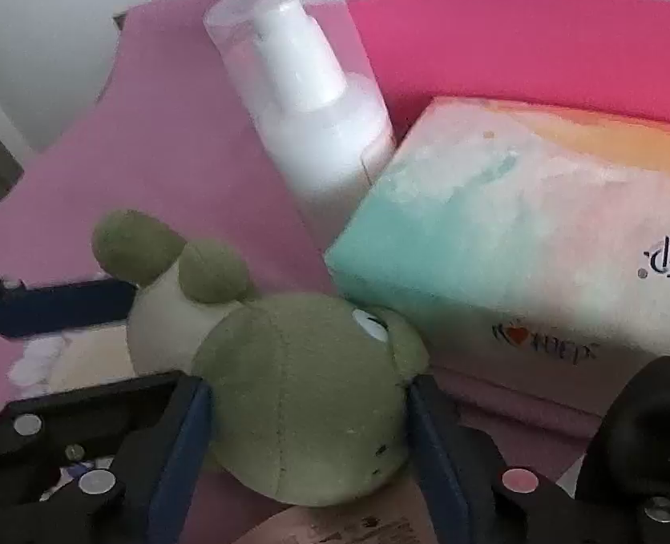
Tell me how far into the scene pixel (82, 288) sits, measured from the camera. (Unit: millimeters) 154 millimetres
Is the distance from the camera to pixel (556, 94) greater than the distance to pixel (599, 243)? yep
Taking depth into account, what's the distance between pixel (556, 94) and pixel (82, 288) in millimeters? 174 millimetres
